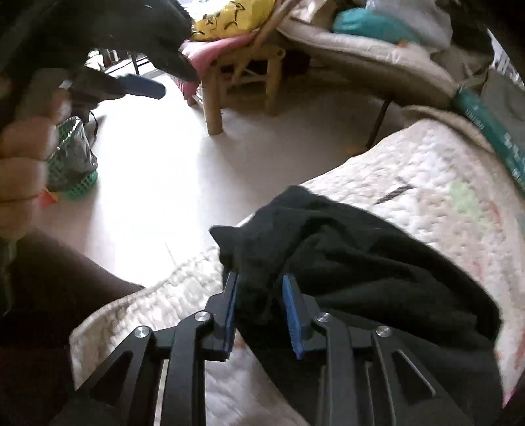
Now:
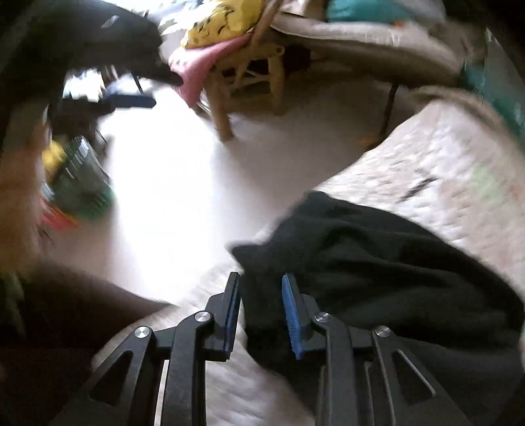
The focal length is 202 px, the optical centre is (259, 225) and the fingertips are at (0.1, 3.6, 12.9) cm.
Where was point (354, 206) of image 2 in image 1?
[334, 203]
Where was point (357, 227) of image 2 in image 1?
[337, 221]
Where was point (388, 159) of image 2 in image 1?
[369, 165]
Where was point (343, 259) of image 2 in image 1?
[323, 250]
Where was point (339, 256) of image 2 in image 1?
[319, 247]
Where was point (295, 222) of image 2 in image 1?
[276, 211]
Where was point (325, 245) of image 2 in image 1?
[305, 235]
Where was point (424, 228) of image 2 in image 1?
[399, 229]
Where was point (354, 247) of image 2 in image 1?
[334, 239]
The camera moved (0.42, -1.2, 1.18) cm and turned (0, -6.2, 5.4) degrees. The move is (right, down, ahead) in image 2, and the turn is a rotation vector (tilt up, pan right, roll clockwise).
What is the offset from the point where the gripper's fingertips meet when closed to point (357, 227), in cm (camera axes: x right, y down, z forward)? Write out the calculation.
Same point in image 1: (337, 221)
Lens distortion: too large to triangulate
Depth by eye ~ 13.0 cm
Right of the camera ~ 6.9 cm
Down from the camera ~ 0.1 cm
Offset = (right, down, depth) - fingertips = (6.9, 0.1, 13.0) - (0.1, 3.6, 12.9) = (6.8, -3.5, 0.1) cm
If I closed now, would that point be between the fingertips? no
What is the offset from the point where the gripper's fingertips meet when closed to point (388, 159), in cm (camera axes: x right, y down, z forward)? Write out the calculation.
Same point in image 1: (369, 165)
Lens distortion: too large to triangulate
Depth by eye ~ 18.9 cm
Right of the camera ~ 14.8 cm
Down from the camera ~ -7.7 cm
Offset = (right, down, depth) - fingertips = (14.8, -7.7, 18.9) - (0.1, 3.6, 12.9) = (14.7, -11.3, 6.0) cm
If I closed now, would that point be between the fingertips? no
